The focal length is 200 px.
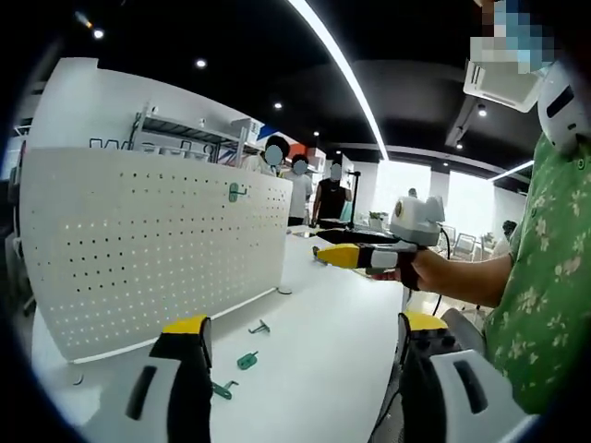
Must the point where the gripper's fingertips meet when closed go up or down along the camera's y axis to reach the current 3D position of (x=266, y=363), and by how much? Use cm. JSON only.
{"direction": "down", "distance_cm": 22.1}

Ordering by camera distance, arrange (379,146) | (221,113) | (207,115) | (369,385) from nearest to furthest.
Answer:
(369,385)
(207,115)
(221,113)
(379,146)

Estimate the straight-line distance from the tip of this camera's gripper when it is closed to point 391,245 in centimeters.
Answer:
16.1

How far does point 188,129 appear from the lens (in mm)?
1897

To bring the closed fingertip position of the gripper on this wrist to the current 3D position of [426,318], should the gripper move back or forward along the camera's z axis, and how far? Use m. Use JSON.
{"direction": "back", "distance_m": 0.040}

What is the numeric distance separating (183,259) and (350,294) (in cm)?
56.9

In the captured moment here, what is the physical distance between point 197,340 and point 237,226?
0.399m

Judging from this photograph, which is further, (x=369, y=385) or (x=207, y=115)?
(x=207, y=115)

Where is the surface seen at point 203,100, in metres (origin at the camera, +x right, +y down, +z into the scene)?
(-1.566, -2.013, 2.334)

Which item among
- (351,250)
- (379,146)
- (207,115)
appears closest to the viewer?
(351,250)

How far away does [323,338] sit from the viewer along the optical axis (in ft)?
1.375

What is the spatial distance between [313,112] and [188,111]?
246.0cm

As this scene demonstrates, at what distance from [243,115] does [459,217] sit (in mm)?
6158

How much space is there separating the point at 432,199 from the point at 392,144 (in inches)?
210.11

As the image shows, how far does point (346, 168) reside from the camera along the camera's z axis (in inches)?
88.14

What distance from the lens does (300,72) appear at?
7.173 feet

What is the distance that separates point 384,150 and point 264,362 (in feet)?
16.682

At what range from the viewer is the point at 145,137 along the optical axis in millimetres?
1724

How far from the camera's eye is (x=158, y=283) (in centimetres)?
28.7

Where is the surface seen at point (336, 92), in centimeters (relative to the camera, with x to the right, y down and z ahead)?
(57.8, -224.0, 267.6)

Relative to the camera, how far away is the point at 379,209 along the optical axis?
18.416 ft

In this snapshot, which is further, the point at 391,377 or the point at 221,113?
the point at 221,113

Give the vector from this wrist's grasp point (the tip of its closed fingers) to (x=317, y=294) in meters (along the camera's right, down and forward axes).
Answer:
(0.056, 0.189, 0.531)

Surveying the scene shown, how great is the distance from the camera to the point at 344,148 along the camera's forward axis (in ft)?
18.831

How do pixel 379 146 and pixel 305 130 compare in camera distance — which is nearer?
pixel 379 146

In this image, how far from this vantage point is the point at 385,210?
5.533m

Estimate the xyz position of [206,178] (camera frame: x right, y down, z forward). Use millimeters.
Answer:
(-192, -97, 352)
